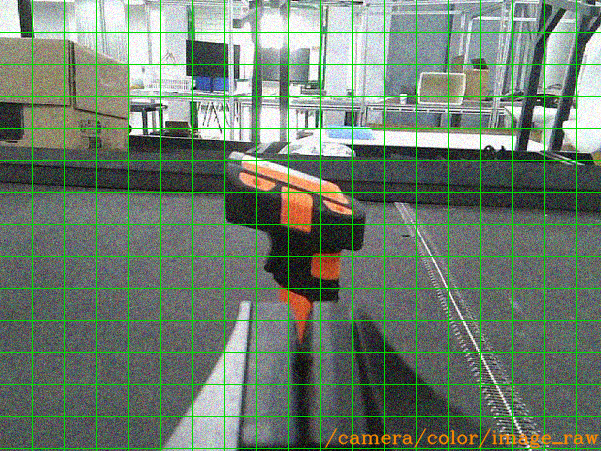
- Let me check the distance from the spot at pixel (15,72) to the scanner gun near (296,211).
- Approximately 92.1 cm
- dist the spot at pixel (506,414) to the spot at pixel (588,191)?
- Approximately 71.0 cm
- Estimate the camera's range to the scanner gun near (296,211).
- Approximately 30.3 cm
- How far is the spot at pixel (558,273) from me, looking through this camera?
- Approximately 61.9 cm
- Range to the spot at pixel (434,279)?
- Approximately 59.0 cm
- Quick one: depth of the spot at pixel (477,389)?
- Approximately 38.5 cm
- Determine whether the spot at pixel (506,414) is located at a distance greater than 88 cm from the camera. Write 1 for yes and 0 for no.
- 0
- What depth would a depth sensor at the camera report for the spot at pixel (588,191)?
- Approximately 91.0 cm
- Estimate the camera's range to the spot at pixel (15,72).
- Approximately 95.8 cm
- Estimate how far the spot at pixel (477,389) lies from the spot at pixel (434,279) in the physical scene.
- Approximately 21.5 cm
